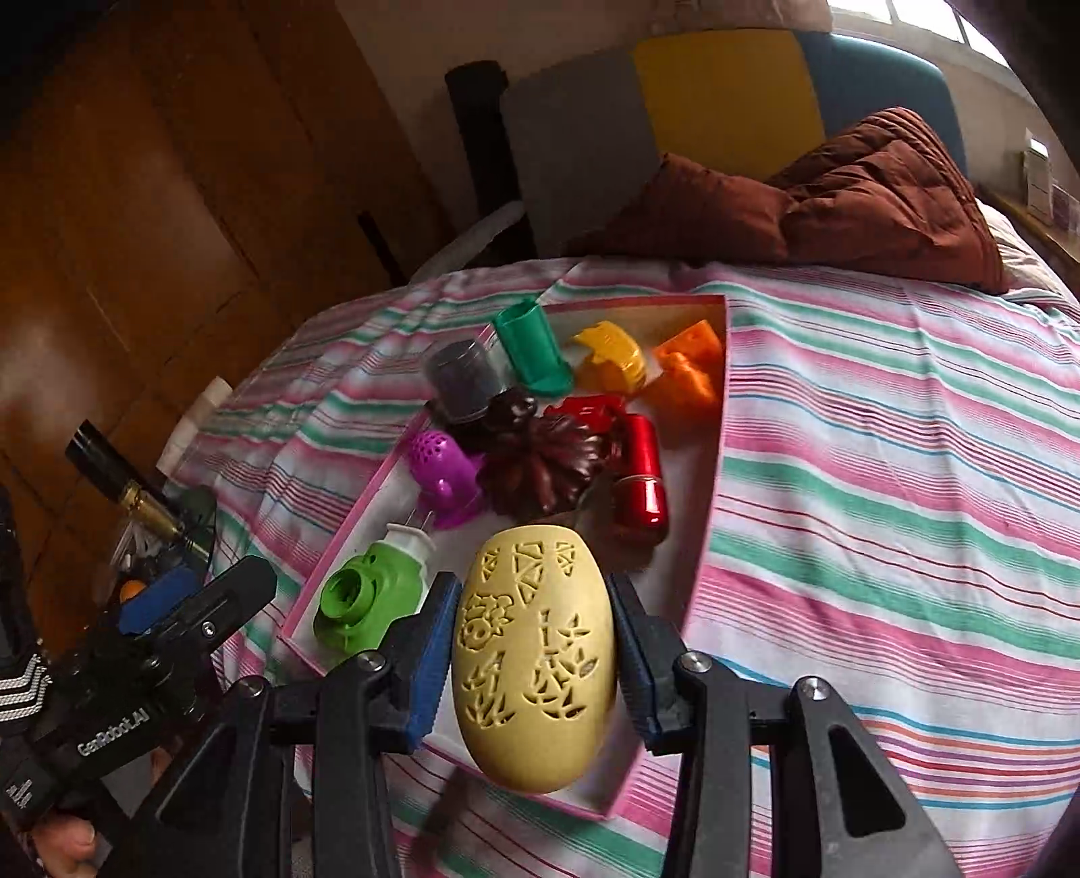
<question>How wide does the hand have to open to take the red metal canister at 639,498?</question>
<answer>2.0 cm</answer>
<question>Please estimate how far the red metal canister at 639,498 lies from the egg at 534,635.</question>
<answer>9.7 cm</answer>
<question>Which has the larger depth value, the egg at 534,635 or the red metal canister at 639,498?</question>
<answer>the red metal canister</answer>
